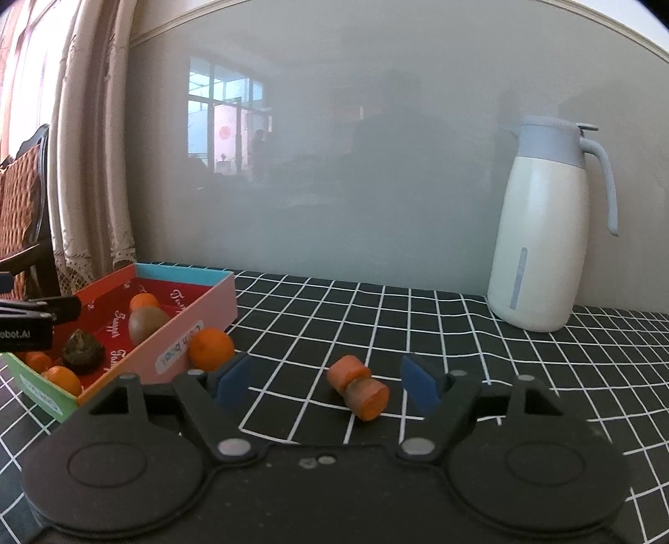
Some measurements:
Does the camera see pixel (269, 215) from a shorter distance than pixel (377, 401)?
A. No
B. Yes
A.

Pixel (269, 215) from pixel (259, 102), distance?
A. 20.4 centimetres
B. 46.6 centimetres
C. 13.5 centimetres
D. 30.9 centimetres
A.

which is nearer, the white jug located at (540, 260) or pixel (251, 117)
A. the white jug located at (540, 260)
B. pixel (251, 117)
A.

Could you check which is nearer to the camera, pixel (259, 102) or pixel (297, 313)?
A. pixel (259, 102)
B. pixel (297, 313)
B.

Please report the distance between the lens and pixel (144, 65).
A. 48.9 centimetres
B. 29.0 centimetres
A.

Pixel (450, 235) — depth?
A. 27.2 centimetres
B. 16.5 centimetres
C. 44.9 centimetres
C.

